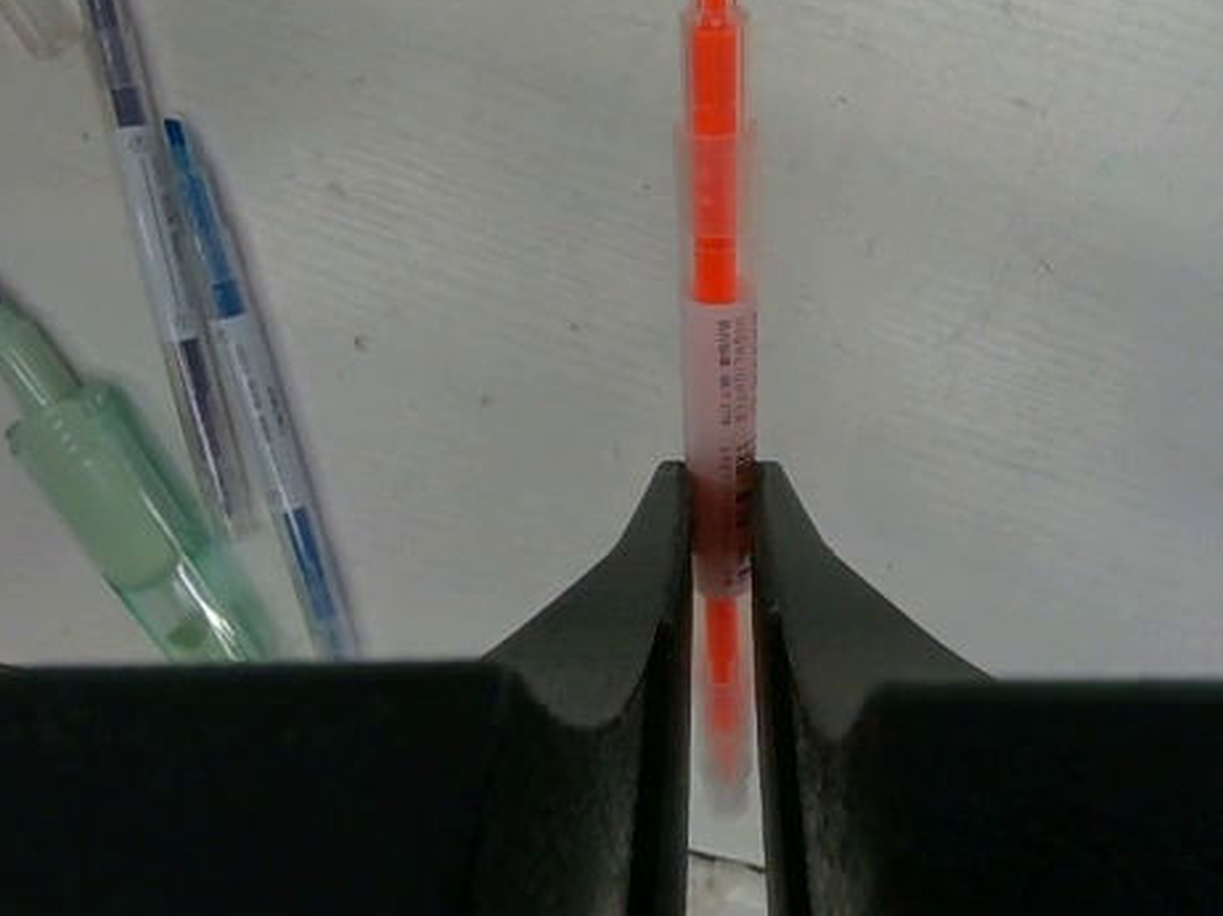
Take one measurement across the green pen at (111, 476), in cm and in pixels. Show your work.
Physical size ≈ 2.5 cm
Endpoints: (62, 513), (152, 447)
Size in the image = √((152 − 62)² + (513 − 447)²) = 112 px
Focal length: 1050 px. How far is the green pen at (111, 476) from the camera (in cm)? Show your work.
Distance = focal length × physical size ÷ size in the image = 1050 × 2.5 ÷ 112 = 23.4 cm
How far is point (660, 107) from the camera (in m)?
0.23
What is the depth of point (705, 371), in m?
0.13
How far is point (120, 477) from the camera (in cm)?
24.2
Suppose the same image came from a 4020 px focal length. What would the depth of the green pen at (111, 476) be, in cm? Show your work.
Distance = focal length × physical size ÷ size in the image = 4020 × 2.5 ÷ 112 = 89.7 cm
